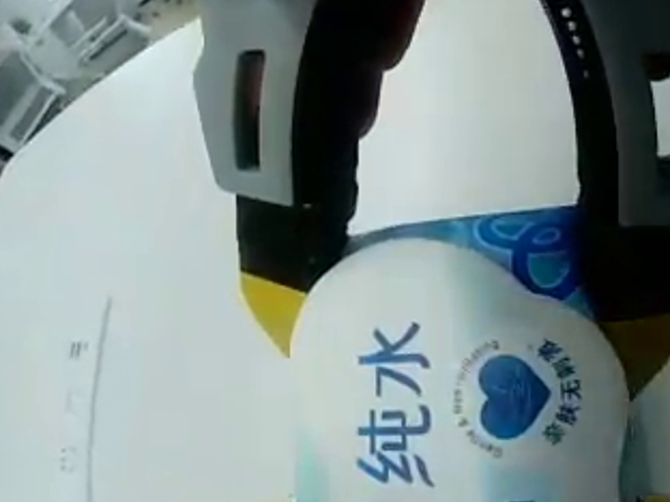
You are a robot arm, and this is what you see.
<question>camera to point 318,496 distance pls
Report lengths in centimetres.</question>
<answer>8.9</answer>
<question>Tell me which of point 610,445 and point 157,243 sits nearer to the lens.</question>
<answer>point 610,445</answer>
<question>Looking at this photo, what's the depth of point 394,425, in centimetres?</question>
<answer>8.8</answer>
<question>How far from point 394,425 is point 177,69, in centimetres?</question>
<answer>51.4</answer>
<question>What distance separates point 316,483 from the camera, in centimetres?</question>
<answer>9.1</answer>
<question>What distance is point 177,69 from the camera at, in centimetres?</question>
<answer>48.8</answer>
